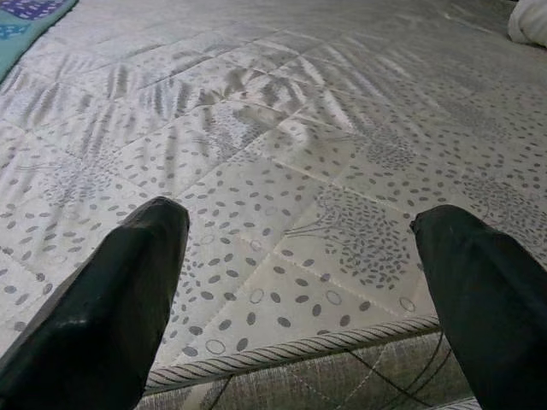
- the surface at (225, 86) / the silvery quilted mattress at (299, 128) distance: 14.2 cm
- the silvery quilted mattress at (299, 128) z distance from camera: 39.7 cm
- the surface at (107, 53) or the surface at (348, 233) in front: the surface at (348, 233)
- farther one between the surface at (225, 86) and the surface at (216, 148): the surface at (225, 86)
